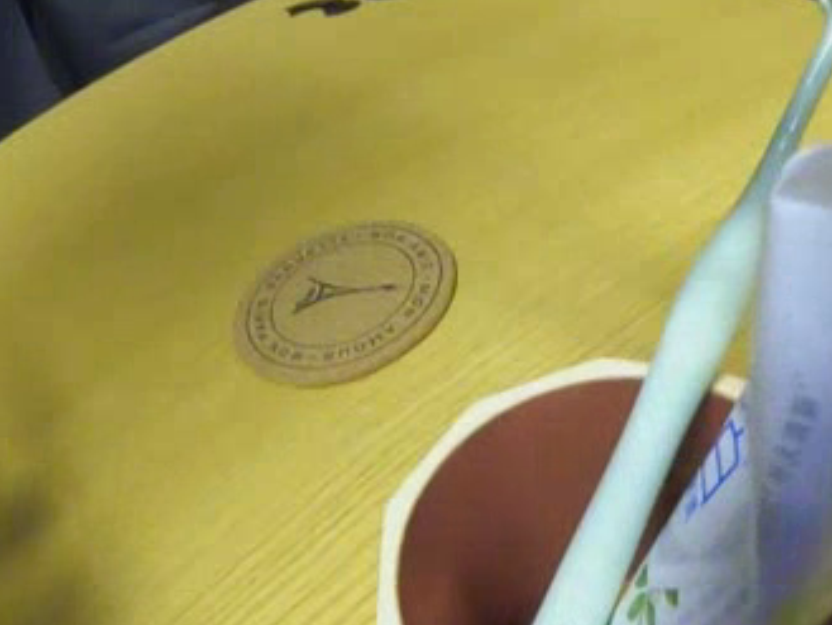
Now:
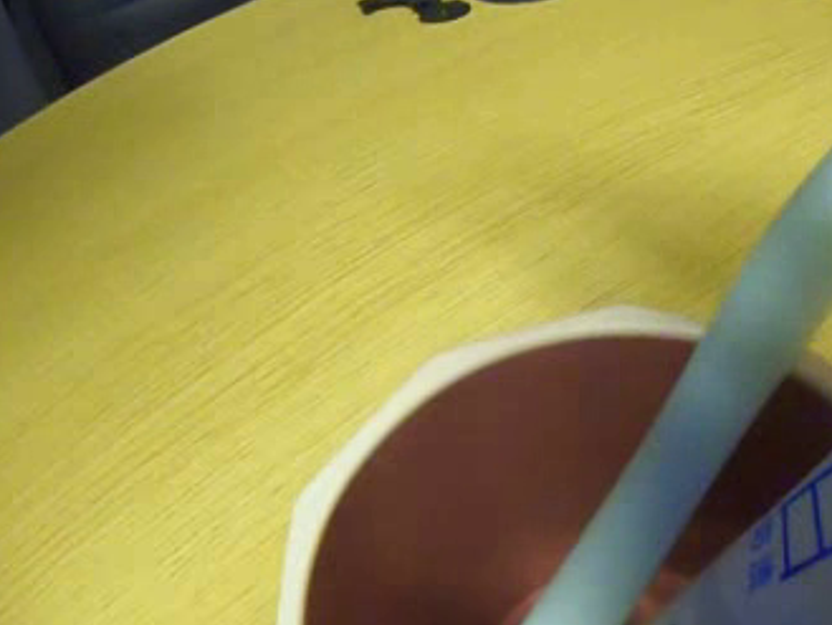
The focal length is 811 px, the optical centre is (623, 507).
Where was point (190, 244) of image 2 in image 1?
[163, 149]
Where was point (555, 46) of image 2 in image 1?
[408, 18]
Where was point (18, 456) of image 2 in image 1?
[43, 265]
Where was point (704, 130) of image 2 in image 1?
[487, 48]
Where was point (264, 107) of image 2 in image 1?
[217, 76]
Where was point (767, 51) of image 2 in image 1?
[551, 0]
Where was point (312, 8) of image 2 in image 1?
[257, 17]
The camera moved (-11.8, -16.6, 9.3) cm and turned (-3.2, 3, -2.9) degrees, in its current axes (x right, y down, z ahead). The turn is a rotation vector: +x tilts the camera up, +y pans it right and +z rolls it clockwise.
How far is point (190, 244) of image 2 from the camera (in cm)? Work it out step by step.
Match in image 1: (163, 149)
Lens distortion: too large to triangulate
Estimated depth ≈ 26.8 cm
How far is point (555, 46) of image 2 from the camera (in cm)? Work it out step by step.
Match in image 1: (408, 18)
Lens distortion: too large to triangulate
Estimated depth ≈ 32.7 cm
